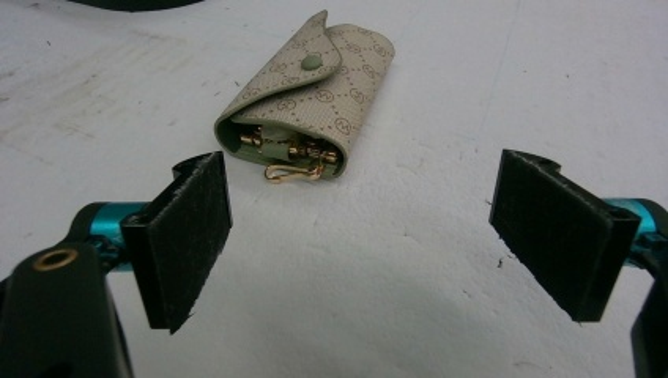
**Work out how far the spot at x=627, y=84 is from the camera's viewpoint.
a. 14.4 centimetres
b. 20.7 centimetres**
b

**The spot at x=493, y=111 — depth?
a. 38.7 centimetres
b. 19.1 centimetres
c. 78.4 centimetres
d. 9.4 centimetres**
b

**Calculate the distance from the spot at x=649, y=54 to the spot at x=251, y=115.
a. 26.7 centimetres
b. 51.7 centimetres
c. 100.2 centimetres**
a

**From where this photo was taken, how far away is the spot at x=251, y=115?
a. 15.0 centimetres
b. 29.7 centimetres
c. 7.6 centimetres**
a

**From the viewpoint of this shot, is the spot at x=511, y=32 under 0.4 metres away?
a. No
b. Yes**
b

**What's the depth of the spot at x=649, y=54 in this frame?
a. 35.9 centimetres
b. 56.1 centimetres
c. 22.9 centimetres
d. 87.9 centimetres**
c

